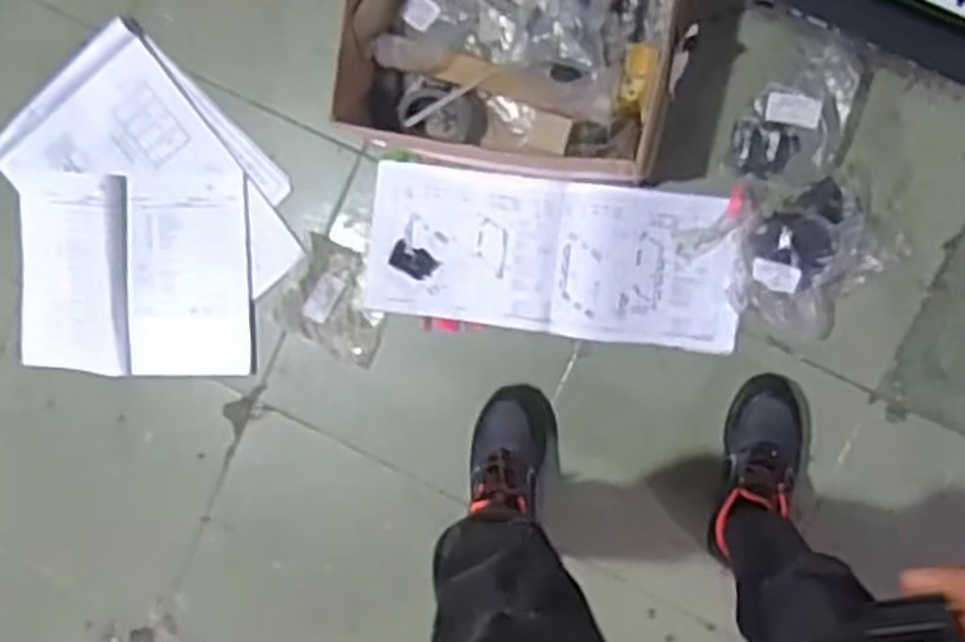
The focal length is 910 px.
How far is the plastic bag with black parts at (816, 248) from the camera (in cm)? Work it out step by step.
Edges: (739, 250), (902, 250)
Physical span ≈ 21.4 cm
Span in the image = 902 − 739 = 163 px
Depth = focal length × physical span / span in the image = 910 × 21.4 / 163 = 119.5 cm
